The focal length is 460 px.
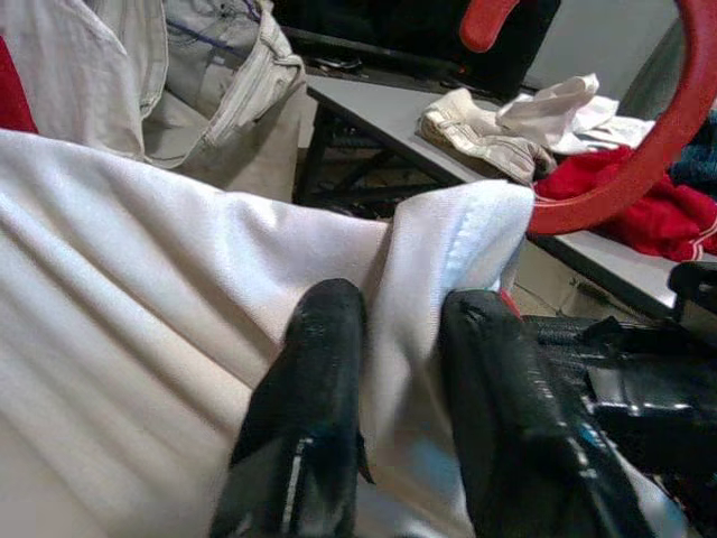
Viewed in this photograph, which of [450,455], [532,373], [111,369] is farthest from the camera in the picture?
[111,369]

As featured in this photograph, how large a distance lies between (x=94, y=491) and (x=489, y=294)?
12.7 centimetres

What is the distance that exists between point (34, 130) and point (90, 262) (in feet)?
1.618

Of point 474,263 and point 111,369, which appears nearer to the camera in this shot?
point 474,263

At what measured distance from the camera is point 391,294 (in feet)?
0.291

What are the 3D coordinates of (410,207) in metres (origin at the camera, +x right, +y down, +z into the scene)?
(0.010, -0.013, 0.097)

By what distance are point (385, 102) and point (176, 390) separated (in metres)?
0.805

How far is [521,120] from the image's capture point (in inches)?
27.01

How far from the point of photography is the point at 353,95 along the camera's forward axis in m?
0.816

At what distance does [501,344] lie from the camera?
7.0 cm

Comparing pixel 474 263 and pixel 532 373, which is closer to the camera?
pixel 532 373

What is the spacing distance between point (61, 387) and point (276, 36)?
2.207 feet

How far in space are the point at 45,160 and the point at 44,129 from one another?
0.515m

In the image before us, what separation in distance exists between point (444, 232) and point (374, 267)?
0.060 ft

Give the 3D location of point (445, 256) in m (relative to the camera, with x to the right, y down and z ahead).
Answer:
(0.016, -0.003, 0.088)

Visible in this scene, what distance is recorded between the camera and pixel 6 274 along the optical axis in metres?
0.130

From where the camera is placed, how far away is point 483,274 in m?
0.093

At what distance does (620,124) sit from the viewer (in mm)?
776

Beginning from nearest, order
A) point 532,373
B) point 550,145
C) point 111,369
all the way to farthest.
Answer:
point 532,373
point 111,369
point 550,145

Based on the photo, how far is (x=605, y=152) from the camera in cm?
64.8

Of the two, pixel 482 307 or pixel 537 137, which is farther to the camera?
pixel 537 137

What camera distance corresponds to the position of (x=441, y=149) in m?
0.703

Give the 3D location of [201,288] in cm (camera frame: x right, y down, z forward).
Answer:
(-4.2, 0.5, 11.8)
